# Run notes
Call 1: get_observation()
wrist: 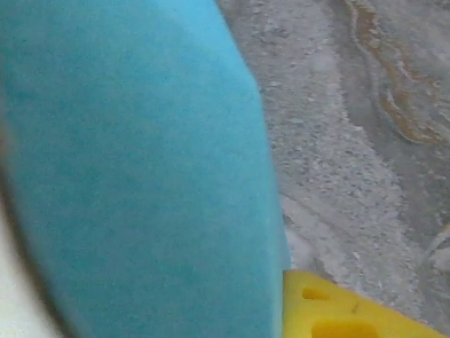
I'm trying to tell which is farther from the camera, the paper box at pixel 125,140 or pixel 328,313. Pixel 328,313
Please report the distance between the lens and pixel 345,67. Approx. 21.6 cm
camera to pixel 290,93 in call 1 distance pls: Approx. 21.7 cm
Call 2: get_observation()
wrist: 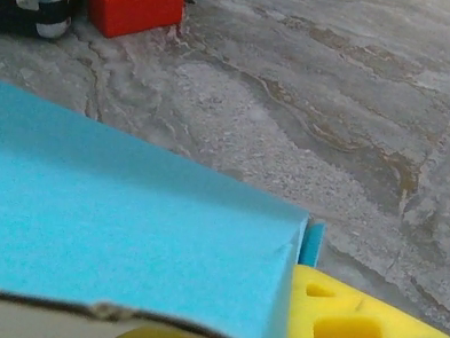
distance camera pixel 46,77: Approx. 27.1 cm
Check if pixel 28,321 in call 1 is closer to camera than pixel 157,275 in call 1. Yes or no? No
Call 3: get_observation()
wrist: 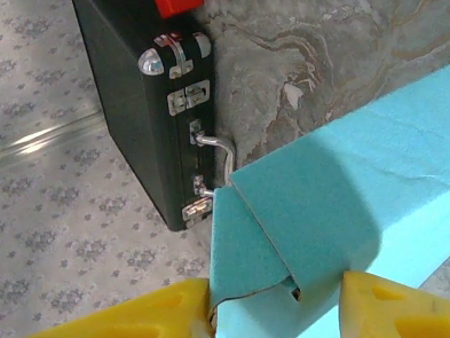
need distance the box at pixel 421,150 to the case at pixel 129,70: Approx. 32.4 cm
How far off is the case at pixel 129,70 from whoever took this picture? Approx. 39.3 cm
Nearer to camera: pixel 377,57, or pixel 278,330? Pixel 278,330
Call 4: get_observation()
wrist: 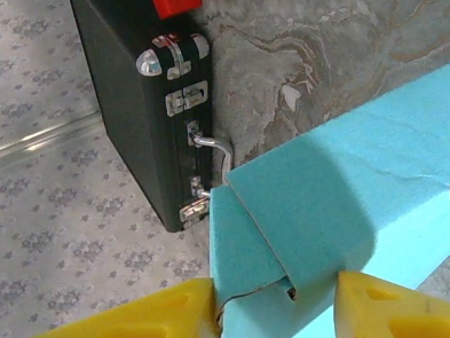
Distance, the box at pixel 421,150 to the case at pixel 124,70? Approx. 34.1 cm
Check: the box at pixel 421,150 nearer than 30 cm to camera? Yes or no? Yes
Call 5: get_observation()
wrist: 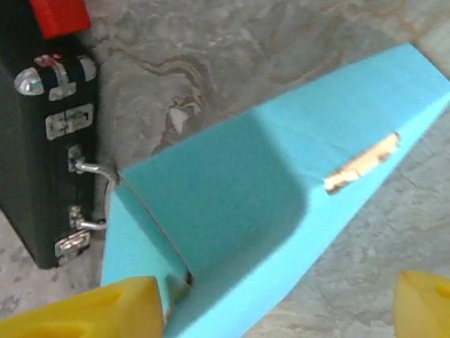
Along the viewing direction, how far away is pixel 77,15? Approx. 36.6 cm
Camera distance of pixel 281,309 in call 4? Approx. 9.3 cm
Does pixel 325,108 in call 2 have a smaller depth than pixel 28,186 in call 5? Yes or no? Yes
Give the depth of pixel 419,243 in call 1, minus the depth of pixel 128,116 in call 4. -29.0 cm
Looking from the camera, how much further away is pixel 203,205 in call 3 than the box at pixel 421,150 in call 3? Approx. 45.1 cm
